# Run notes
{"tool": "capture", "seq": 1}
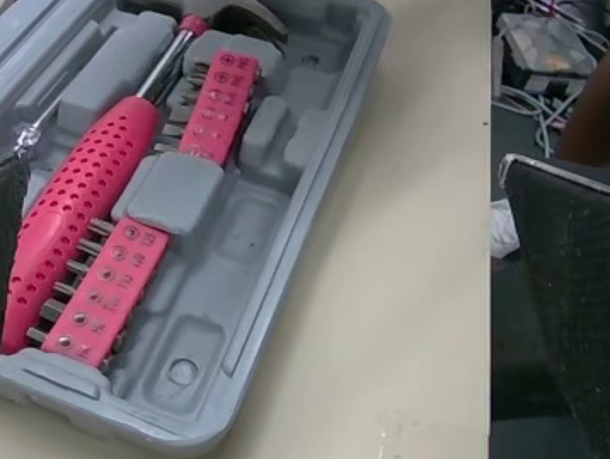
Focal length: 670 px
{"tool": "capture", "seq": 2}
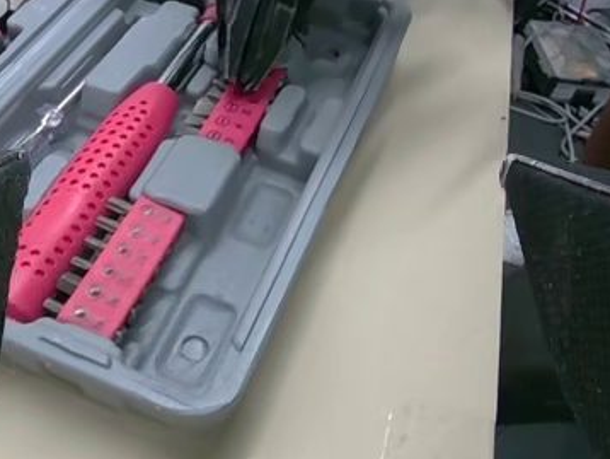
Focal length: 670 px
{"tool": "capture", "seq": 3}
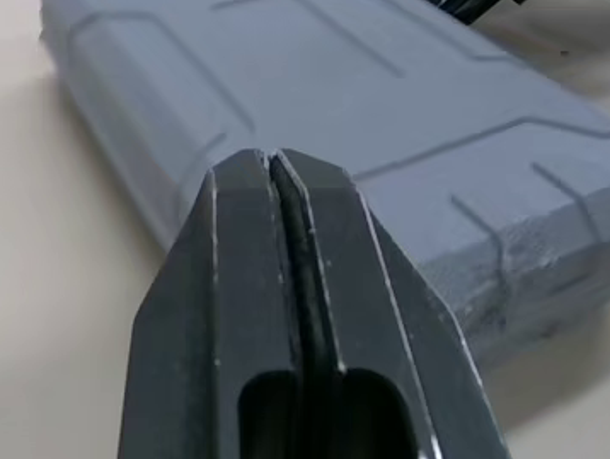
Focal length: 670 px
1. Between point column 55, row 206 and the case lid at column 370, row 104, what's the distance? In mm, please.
Roughly 93 millimeters
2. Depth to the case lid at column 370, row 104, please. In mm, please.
Roughly 181 millimeters
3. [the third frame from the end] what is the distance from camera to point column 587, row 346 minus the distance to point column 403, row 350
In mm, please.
Roughly -110 millimeters
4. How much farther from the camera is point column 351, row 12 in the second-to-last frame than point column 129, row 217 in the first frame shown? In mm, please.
85 millimeters
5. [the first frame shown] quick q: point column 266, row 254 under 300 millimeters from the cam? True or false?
True
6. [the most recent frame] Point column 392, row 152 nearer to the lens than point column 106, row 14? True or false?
True
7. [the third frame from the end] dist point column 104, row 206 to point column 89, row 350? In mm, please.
Roughly 51 millimeters
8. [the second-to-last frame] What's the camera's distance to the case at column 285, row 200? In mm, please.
Roughly 213 millimeters
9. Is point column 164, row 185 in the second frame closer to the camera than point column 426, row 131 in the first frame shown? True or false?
True
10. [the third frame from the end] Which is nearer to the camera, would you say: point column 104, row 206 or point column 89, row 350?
Point column 89, row 350
